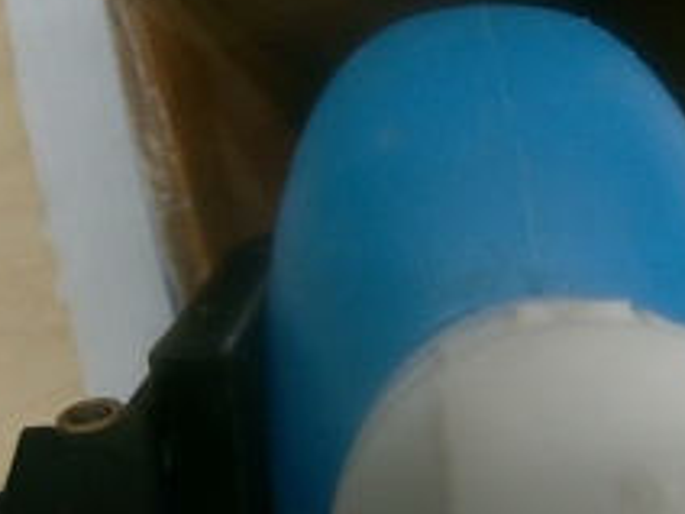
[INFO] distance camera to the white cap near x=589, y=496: 5.1 centimetres.
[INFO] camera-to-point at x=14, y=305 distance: 31.8 centimetres.
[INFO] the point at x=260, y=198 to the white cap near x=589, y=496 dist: 11.1 centimetres.
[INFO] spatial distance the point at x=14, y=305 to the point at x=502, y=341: 29.9 centimetres.
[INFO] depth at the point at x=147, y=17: 11.8 centimetres.
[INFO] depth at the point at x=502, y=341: 6.1 centimetres.
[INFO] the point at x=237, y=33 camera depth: 15.2 centimetres.
